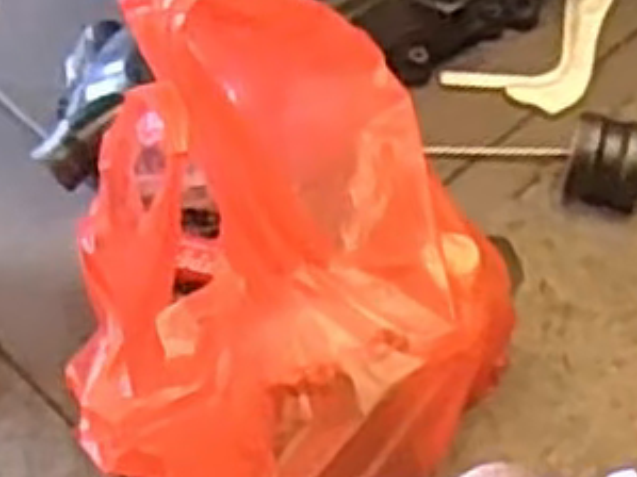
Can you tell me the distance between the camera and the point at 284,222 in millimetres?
741

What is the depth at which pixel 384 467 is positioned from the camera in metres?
0.741

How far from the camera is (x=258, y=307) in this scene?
734 millimetres

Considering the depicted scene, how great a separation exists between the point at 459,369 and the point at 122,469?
200 mm

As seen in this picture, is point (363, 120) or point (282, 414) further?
point (363, 120)

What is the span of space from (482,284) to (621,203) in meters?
0.185

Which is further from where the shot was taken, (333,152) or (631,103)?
(631,103)

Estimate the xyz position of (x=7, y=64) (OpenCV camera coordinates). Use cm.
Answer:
(-22.3, -12.5, 100.0)

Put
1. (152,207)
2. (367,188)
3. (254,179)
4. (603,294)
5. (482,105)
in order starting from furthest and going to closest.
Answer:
(482,105)
(603,294)
(367,188)
(254,179)
(152,207)

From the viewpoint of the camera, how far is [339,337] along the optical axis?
728 mm

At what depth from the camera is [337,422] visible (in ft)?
2.374

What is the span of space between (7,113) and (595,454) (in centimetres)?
46.4

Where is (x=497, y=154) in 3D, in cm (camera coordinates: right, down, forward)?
(12.0, -5.6, 94.5)

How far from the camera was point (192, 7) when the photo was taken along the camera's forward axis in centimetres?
64.2

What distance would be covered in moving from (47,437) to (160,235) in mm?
257

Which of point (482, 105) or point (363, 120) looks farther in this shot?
point (482, 105)

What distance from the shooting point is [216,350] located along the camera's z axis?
0.655 m

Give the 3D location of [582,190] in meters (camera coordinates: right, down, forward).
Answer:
(0.169, -0.031, 0.908)

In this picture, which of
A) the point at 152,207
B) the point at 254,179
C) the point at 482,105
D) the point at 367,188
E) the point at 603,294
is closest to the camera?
the point at 152,207

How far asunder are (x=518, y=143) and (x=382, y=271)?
0.769ft

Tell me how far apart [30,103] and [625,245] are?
0.419 meters

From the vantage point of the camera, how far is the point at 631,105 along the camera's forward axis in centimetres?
97.5

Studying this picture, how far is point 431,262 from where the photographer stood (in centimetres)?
75.7
